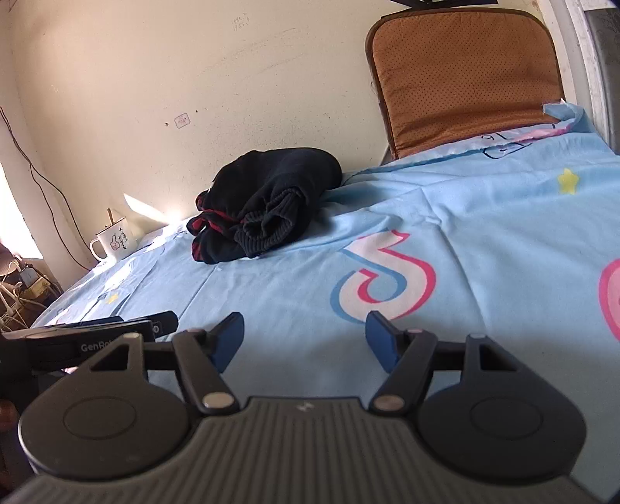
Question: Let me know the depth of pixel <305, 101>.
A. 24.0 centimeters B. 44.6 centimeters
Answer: B

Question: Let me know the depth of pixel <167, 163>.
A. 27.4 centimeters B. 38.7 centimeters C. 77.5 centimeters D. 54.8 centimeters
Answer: D

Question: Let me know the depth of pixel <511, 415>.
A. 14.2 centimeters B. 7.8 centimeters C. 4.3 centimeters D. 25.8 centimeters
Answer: C

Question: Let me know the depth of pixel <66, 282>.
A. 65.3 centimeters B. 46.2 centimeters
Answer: A

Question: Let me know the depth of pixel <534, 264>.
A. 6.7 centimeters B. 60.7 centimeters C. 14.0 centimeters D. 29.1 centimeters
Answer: C

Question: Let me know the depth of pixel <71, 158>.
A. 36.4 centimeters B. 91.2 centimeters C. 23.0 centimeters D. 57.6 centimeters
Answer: D

